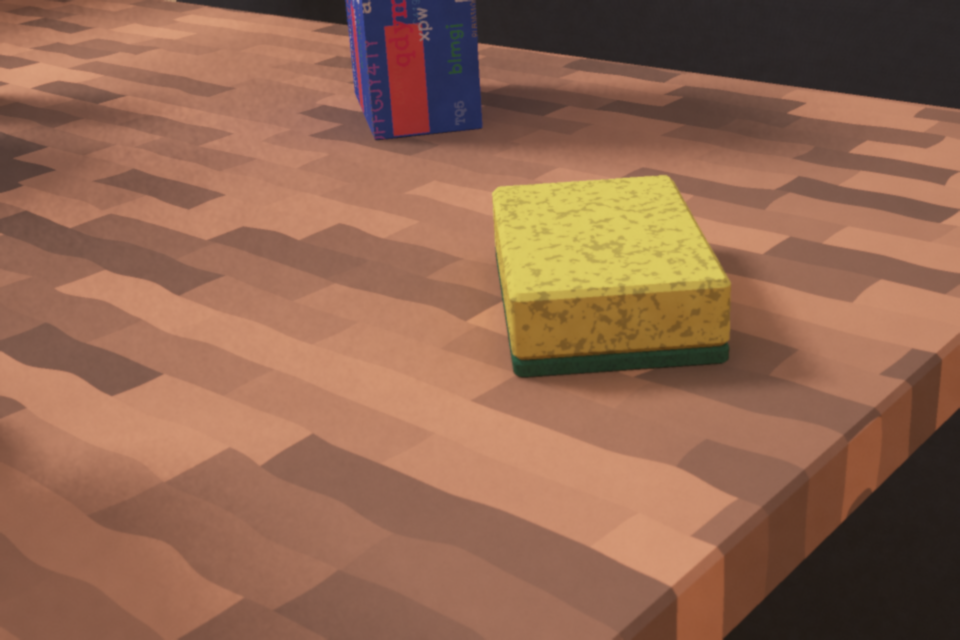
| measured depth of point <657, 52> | 99cm |
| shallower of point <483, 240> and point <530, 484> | Point <530, 484> |
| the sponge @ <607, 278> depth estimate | 41cm |
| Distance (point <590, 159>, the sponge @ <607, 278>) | 21cm |
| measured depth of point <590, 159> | 62cm |
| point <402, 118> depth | 66cm |
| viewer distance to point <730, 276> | 48cm |
